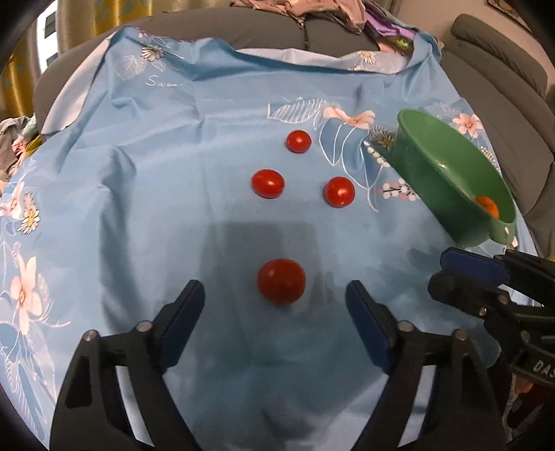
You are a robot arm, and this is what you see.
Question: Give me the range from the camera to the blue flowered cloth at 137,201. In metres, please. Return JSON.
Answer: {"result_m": 0.174}

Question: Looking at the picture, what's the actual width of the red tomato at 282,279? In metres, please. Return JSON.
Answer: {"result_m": 0.031}

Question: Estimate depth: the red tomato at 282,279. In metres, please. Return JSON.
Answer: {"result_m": 0.129}

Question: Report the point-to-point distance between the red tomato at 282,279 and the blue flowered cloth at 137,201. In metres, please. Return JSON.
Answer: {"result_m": 0.157}

